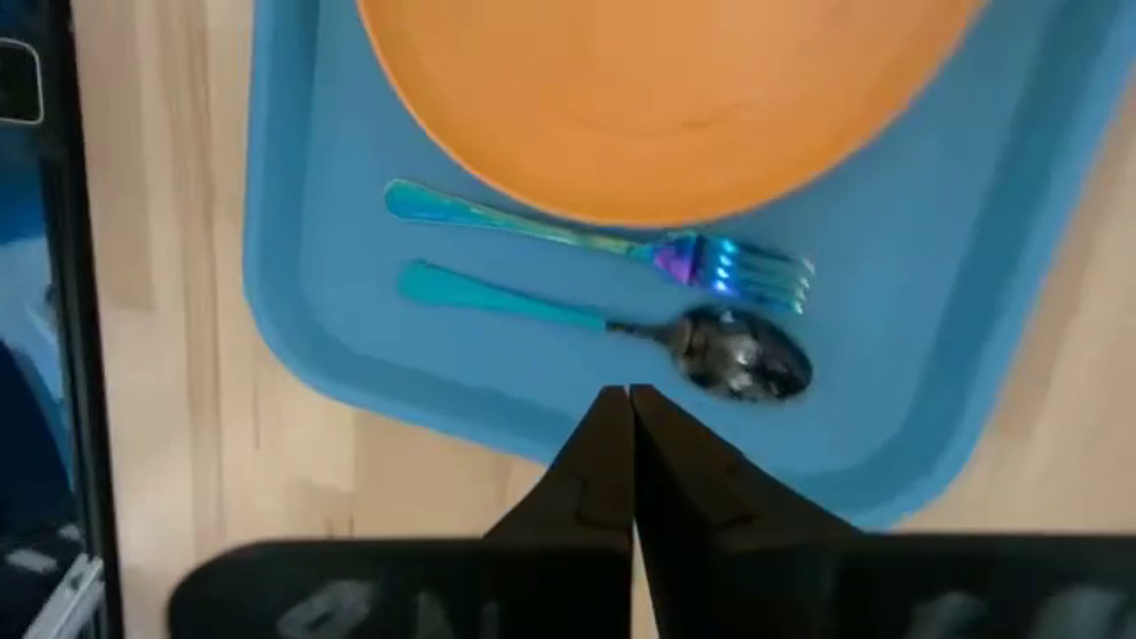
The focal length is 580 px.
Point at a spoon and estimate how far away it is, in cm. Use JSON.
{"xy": [735, 354], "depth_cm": 25.5}
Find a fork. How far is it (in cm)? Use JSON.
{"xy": [748, 272], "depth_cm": 25.3}
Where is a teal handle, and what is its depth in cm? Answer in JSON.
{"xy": [432, 284], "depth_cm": 29.6}
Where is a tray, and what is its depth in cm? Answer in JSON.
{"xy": [929, 222], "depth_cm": 23.5}
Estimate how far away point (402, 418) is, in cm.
31.0
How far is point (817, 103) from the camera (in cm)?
22.7
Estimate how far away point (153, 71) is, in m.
0.316
